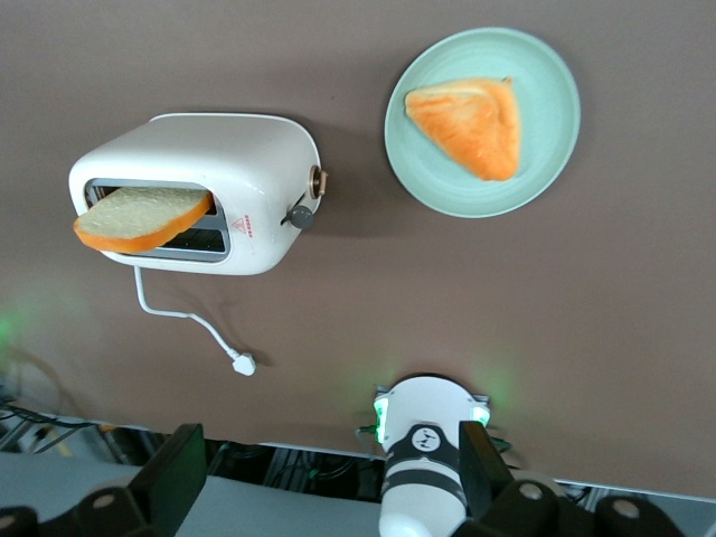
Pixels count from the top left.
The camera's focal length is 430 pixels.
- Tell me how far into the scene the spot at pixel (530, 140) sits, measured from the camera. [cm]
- 46.2 centimeters
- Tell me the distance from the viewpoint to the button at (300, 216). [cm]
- 42.1 centimeters
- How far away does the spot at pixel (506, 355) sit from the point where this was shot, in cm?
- 64.3 centimeters
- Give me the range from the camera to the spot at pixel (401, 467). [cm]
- 59.4 centimeters
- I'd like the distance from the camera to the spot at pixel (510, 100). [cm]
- 43.4 centimeters
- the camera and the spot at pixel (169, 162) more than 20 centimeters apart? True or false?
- True
